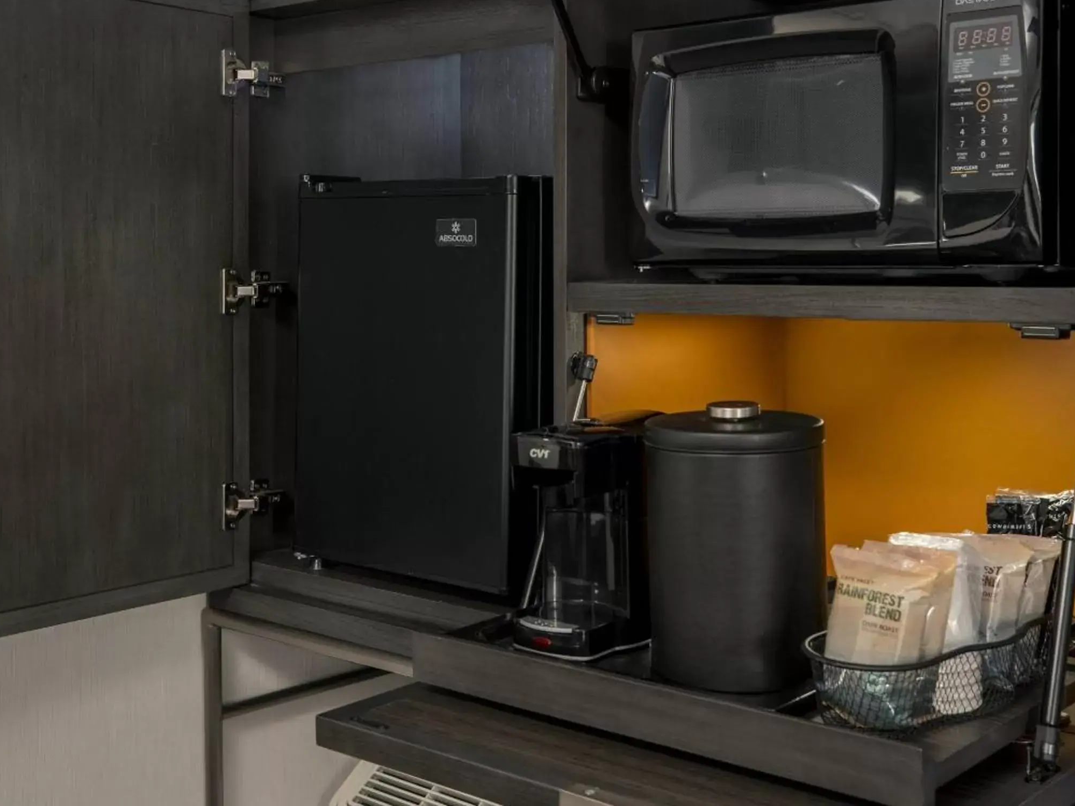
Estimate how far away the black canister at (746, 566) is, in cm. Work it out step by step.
Endpoints: (733, 401), (739, 694)
Physical size ≈ 29.0 cm
Apparent size = √((739 − 733)² + (694 − 401)²) = 293 px
Focal length ≈ 1420 px
Distance = focal length × physical size ÷ apparent size = 1420 × 29.0 ÷ 293 = 140.5 cm
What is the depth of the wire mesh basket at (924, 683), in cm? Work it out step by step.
Endpoints: (813, 684), (1045, 669)
Physical size ≈ 21.0 cm
Apparent size = √((1045 − 813)² + (684 − 669)²) = 232 px
Distance = focal length × physical size ÷ apparent size = 1420 × 21.0 ÷ 232 = 128.5 cm
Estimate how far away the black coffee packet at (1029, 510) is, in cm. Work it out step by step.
Endpoints: (985, 510), (1071, 513)
Physical size ≈ 9.6 cm
Apparent size = √((1071 − 985)² + (513 − 510)²) = 86 px
Distance = focal length × physical size ÷ apparent size = 1420 × 9.6 ÷ 86 = 158.5 cm
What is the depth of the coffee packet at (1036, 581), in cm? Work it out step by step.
Endpoints: (1015, 535), (1020, 627)
Physical size ≈ 9.1 cm
Apparent size = √((1020 − 1015)² + (627 − 535)²) = 92 px
Distance = focal length × physical size ÷ apparent size = 1420 × 9.1 ÷ 92 = 140.5 cm
